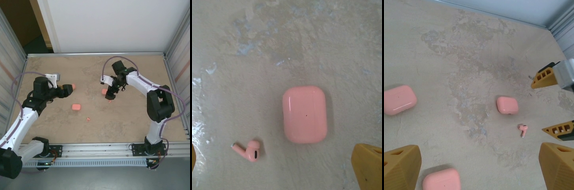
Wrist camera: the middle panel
As shown by the wrist cam, the gripper reaches the short stem at pixel (248, 150) in aim by moving down.
The approach-axis offset between the TCP and the short stem at pixel (248, 150) is 0.052 m.
Distance from the fingertips to the pink rounded plastic charging case at pixel (305, 114): 0.071 m.
The side offset from the fingertips to the short stem at pixel (248, 150) works out to 0.026 m to the left.
